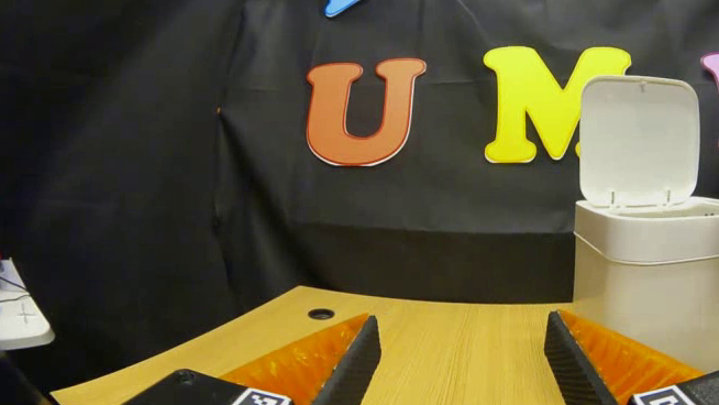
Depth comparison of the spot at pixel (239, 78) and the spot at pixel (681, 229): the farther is the spot at pixel (239, 78).
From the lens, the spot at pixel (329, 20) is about 81.1 centimetres away.
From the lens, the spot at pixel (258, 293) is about 89.0 centimetres away.
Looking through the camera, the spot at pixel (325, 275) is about 80.5 centimetres away.
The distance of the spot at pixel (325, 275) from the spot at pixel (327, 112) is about 42.5 centimetres.
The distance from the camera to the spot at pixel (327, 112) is 80.6 centimetres.
